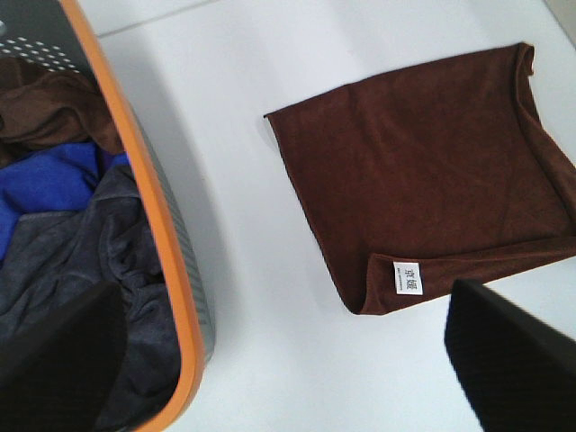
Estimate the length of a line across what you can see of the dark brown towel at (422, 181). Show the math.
Actual span: about 29.1 cm
Opposite edges: (307, 217), (552, 141)
Span in the image = sqrt((552 - 307)^2 + (217 - 141)^2) = 257 px
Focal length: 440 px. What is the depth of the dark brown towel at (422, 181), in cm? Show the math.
Depth = focal length * actual span / span in the image = 440 * 29.1 / 257 = 49.8 cm
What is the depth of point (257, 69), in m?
0.54
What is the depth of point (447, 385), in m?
0.46
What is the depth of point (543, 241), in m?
0.48
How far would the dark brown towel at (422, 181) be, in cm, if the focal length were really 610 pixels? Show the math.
Depth = focal length * actual span / span in the image = 610 * 29.1 / 257 = 69.1 cm
